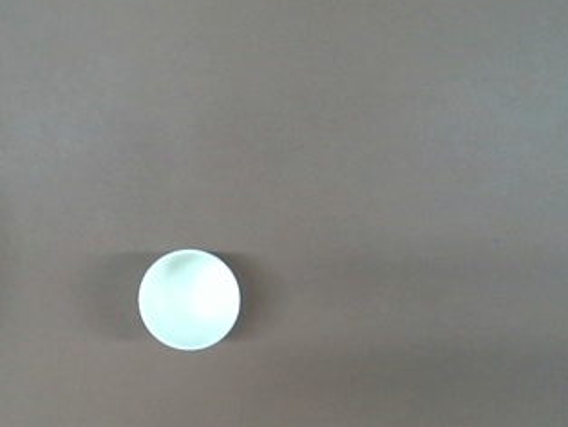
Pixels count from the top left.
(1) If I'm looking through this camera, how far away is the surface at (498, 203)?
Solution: The depth is 63.5 cm.
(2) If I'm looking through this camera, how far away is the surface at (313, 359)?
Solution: The depth is 62.4 cm.
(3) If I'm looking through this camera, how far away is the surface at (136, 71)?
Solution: The depth is 59.4 cm.
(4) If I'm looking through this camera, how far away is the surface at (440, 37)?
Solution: The depth is 62.2 cm.
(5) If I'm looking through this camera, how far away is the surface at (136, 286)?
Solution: The depth is 60.3 cm.
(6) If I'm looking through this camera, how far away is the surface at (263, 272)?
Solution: The depth is 61.5 cm.
